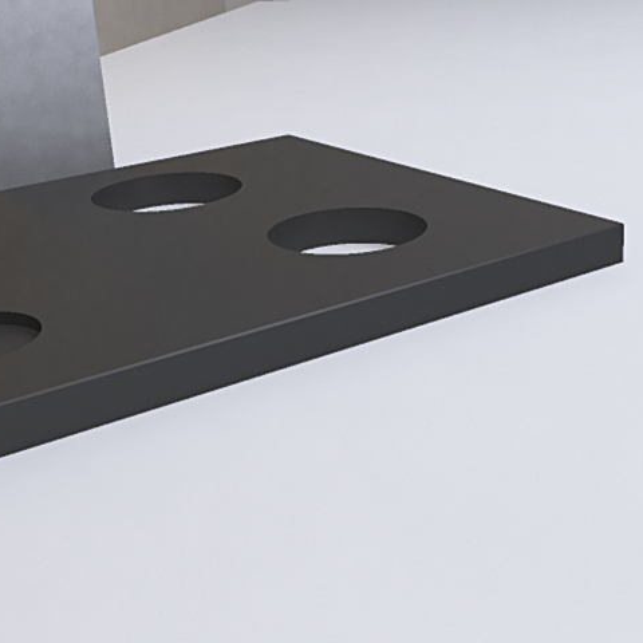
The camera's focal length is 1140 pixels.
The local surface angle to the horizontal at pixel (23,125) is 90°.
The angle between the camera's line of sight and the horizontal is 21°.
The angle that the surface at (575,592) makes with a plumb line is 90°.
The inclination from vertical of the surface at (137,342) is 90°.
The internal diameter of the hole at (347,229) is 4.8 cm.
